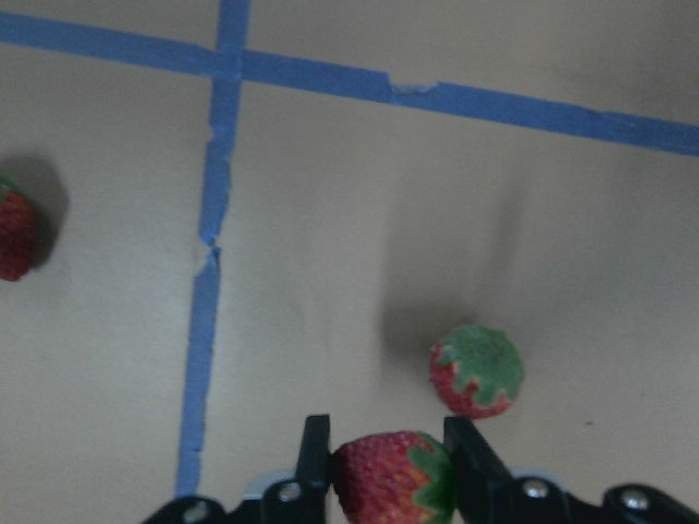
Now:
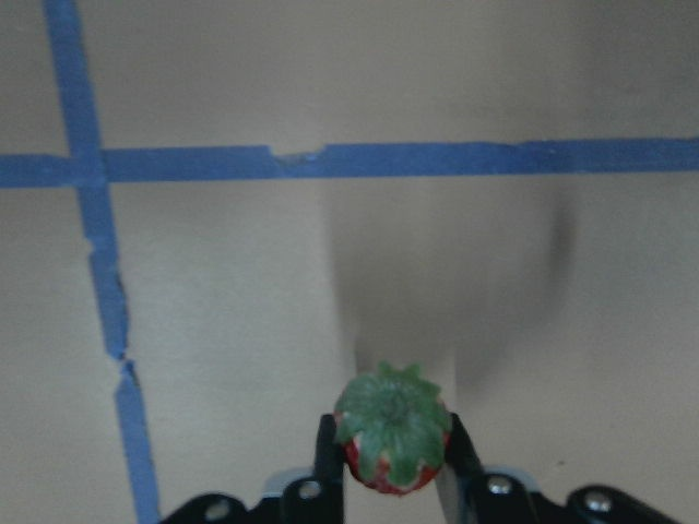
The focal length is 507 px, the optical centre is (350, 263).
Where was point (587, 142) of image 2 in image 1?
[663, 122]
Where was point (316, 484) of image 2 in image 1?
on the gripper
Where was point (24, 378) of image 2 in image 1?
[118, 246]
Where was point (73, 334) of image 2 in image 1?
[174, 213]
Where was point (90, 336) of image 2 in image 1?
[188, 218]
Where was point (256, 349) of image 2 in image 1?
[333, 259]
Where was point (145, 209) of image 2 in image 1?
[268, 109]
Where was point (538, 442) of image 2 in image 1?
[570, 401]
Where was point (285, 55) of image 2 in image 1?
out of view
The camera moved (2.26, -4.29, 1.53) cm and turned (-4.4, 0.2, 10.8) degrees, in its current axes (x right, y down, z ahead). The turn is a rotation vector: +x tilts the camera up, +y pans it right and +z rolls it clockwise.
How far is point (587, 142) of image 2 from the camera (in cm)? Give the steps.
In image 1: (663, 122)
Lens distortion: small
With the camera's turn undone = (663, 122) rotated by (4.4, -0.2, -10.8) degrees = (633, 21)
Disparity in y = 21 − 142 = -121 px
Pixels from centre = 21 − 263 = -242 px
Depth = (focal length × move down − pixels from centre × move ahead) ÷ disparity = (507 × (-4.29) − (-242) × 1.53) ÷ (-121) = (-2175.03 − (-370.26)) ÷ (-121) = -1804.77 ÷ (-121) = 14.9 cm
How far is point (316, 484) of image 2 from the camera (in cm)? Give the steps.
In image 1: it moves with the camera, so can't triangulate
Estimated depth ≈ 11.4 cm
